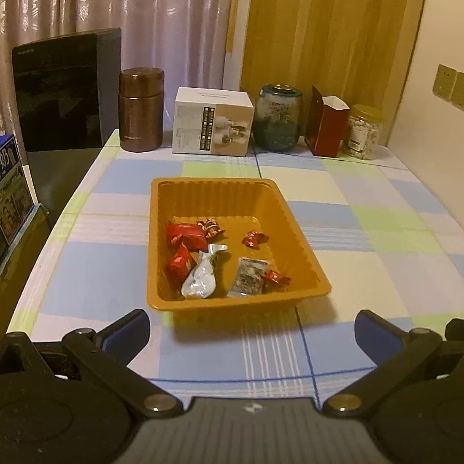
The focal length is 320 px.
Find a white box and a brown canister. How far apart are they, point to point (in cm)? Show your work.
White box: pixel (213, 127), depth: about 69.4 cm
Brown canister: pixel (141, 114), depth: about 66.2 cm
Offset in the image plane: about 16.9 cm
Depth offset = 69.4 - 66.2 = 3.2 cm
Straight-line distance = sqrt(offset in the image plane^2 + depth offset^2) = sqrt(16.9^2 + 3.2^2) = 17.2 cm
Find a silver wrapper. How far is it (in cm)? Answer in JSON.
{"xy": [200, 279], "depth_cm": 39.7}
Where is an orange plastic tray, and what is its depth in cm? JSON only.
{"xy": [215, 186], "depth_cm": 52.6}
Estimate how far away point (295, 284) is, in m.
0.422
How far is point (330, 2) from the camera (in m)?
0.647
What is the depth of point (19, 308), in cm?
33.5
